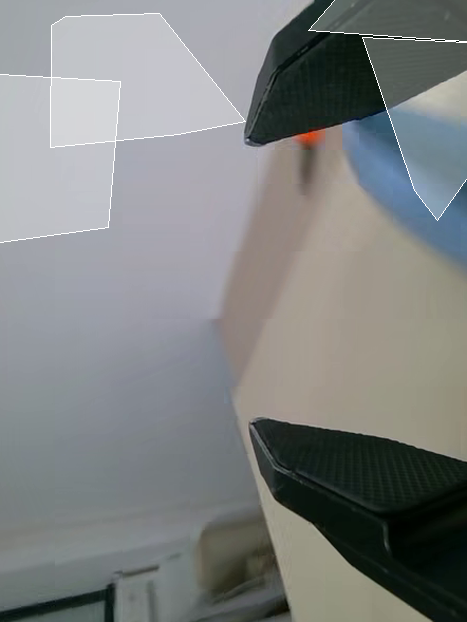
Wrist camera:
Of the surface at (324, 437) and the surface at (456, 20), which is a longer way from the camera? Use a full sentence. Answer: Given the surface at (324, 437) and the surface at (456, 20), the farther one from the lens is the surface at (324, 437).
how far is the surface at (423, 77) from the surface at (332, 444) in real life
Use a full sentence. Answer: Measured in 3D, the distance from the surface at (332, 444) to the surface at (423, 77) is 71 millimeters.
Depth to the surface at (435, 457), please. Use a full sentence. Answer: The surface at (435, 457) sits 74 millimeters from the camera.
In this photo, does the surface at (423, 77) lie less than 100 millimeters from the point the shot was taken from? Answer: yes
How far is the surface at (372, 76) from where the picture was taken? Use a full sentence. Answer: Relative to the camera, the surface at (372, 76) sits at a depth of 74 millimeters.
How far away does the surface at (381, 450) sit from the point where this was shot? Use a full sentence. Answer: Seen from the camera, the surface at (381, 450) lies at a depth of 78 millimeters.
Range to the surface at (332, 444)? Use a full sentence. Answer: The camera is separated from the surface at (332, 444) by 82 millimeters.
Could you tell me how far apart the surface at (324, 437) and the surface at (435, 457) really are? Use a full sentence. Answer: From the surface at (324, 437) to the surface at (435, 457) it is 22 millimeters.
